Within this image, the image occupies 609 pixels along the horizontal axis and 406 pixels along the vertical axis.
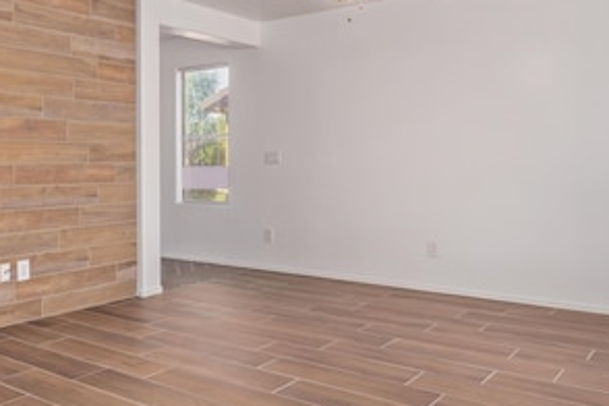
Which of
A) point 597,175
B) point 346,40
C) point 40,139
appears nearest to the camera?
point 40,139

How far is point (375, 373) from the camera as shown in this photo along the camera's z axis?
3426 millimetres

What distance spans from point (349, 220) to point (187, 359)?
9.13 feet

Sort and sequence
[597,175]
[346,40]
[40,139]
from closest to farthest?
[40,139] → [597,175] → [346,40]

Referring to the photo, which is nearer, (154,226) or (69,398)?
(69,398)

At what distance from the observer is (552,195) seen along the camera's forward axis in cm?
513

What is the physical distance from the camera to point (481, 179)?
17.7ft

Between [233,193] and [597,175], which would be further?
[233,193]

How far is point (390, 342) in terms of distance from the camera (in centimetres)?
402

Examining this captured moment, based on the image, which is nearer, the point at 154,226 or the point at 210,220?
the point at 154,226

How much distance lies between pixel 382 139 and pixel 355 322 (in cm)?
190

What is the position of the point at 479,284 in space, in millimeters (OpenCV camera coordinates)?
(1328, 627, 5441)

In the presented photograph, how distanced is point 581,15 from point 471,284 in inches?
84.7

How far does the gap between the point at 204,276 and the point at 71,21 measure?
104 inches

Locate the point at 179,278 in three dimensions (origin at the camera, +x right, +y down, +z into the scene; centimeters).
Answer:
(-116, 68, 589)

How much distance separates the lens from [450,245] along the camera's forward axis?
5.54 metres

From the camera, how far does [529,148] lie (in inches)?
205

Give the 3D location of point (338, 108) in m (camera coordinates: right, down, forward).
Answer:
(0.28, -0.86, 5.99)

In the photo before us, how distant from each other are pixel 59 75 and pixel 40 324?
66.8 inches

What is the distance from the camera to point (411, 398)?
309 centimetres

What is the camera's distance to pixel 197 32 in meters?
5.54

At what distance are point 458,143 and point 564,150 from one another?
76cm

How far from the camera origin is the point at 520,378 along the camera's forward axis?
11.4ft
